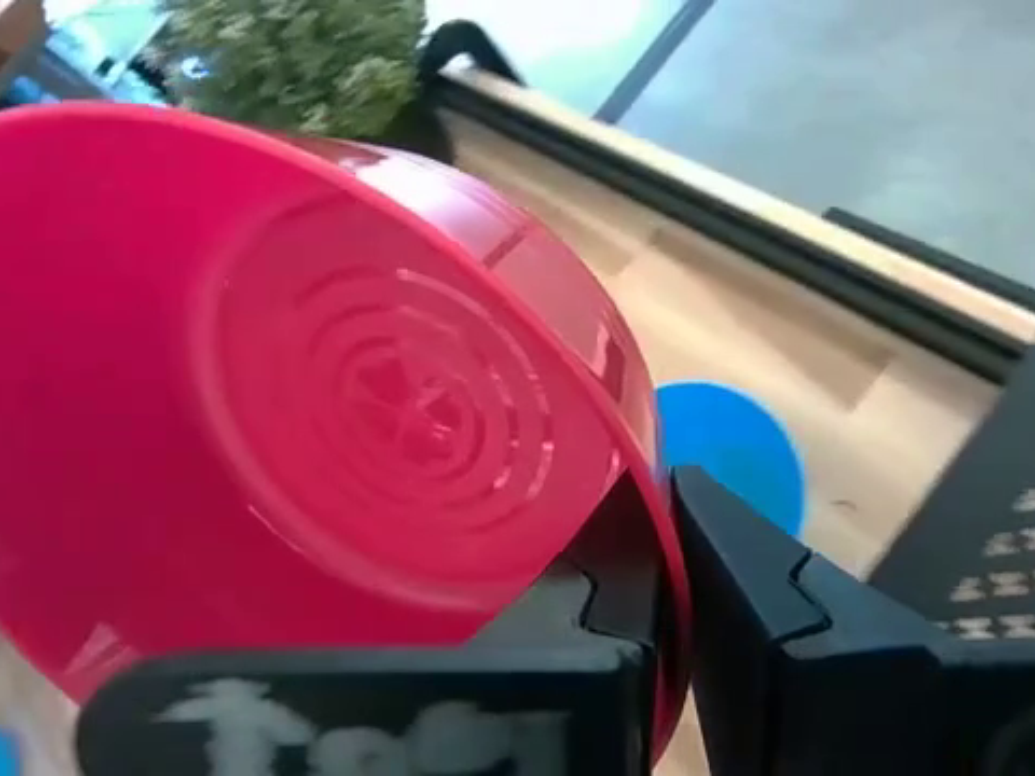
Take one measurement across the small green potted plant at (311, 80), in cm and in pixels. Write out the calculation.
Actual size ≈ 14.3 cm
Edges: (167, 80), (417, 80)
Size in the image = 417 - 167 = 250 px
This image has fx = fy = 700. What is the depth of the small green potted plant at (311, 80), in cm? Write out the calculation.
Distance = focal length · actual size / size in the image = 700 · 14.3 / 250 = 40.0 cm
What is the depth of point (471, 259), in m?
0.075
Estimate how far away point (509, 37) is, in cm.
195.1
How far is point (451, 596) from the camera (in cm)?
14.3
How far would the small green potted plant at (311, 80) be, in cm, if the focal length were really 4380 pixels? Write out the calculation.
Distance = focal length · actual size / size in the image = 4380 · 14.3 / 250 = 250.5 cm
